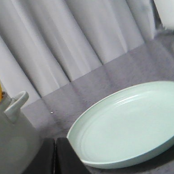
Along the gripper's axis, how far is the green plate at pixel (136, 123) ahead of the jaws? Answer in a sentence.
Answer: It's 20.0 cm.
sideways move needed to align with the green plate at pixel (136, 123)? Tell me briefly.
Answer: Roughly 12.5 cm to the right.
